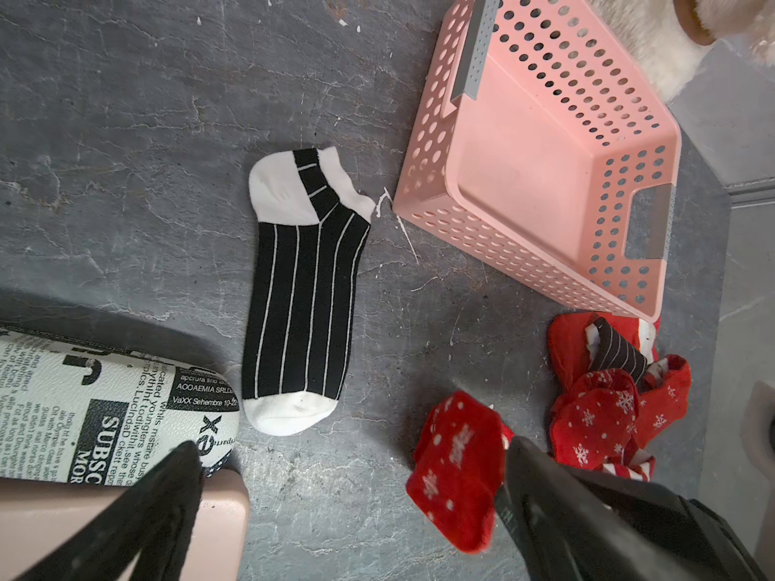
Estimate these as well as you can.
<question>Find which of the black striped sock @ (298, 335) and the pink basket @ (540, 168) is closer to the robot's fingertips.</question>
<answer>The black striped sock — that one's closer.</answer>
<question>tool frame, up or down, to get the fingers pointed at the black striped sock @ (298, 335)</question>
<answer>Move the gripper down.</answer>
